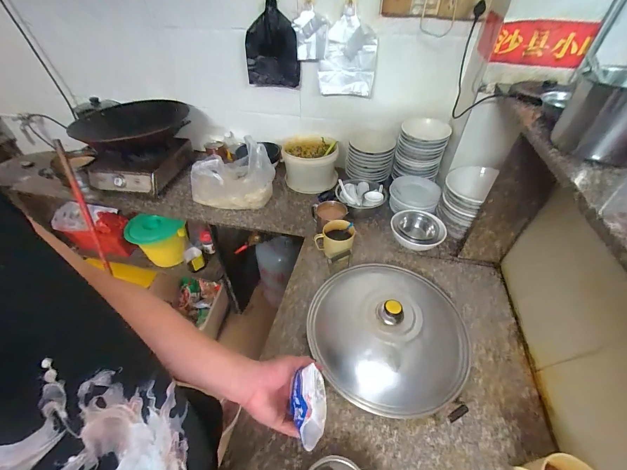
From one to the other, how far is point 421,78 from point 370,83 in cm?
21.2

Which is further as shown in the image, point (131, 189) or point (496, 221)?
point (131, 189)

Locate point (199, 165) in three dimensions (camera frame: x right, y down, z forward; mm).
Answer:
(-378, -229, 911)

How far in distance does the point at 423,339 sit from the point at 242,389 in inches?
15.96

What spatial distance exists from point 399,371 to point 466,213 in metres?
0.522

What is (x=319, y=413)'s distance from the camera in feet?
1.307

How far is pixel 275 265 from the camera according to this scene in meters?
1.403

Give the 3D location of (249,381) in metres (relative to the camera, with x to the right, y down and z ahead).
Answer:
(-0.100, 0.230, 0.431)

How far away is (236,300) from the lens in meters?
1.585

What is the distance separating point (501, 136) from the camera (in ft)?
3.400

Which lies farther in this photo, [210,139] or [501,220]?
[210,139]

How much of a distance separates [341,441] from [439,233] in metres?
0.619

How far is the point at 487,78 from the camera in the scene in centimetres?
78.8

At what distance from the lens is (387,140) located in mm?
1235

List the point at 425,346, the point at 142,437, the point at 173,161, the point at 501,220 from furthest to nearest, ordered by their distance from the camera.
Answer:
the point at 173,161
the point at 501,220
the point at 425,346
the point at 142,437

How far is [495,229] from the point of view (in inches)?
30.80

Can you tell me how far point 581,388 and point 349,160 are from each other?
0.924 metres

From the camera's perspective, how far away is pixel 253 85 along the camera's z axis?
1.194 metres

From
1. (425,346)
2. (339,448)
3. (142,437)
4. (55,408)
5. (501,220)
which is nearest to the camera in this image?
(55,408)

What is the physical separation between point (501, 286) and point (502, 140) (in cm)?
59.6

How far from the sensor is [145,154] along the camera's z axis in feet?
4.210

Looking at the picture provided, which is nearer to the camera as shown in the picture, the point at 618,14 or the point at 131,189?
the point at 618,14

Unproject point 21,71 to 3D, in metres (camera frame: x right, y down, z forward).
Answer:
(-1.403, -0.788, 1.325)
